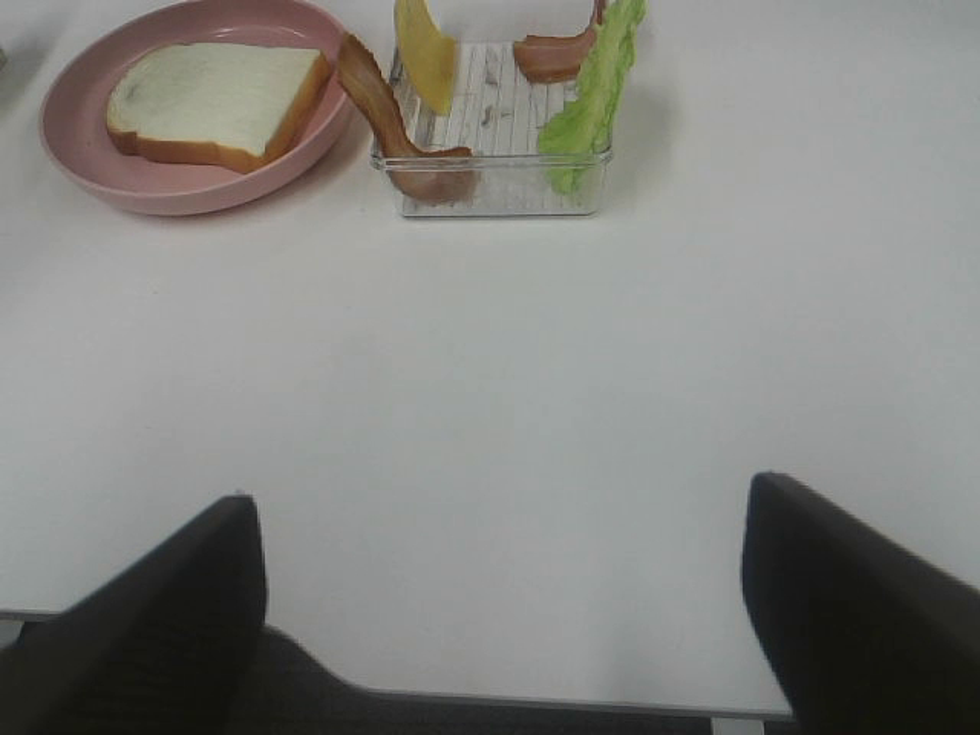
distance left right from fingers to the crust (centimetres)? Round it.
Left 19 cm
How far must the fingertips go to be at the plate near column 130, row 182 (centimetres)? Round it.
Approximately 44 cm
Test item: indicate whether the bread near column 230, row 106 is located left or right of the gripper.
Left
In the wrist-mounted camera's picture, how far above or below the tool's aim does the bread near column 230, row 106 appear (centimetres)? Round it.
Up 4 cm
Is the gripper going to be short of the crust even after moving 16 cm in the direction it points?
Yes
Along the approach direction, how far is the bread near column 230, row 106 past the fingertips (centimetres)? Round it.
Approximately 41 cm
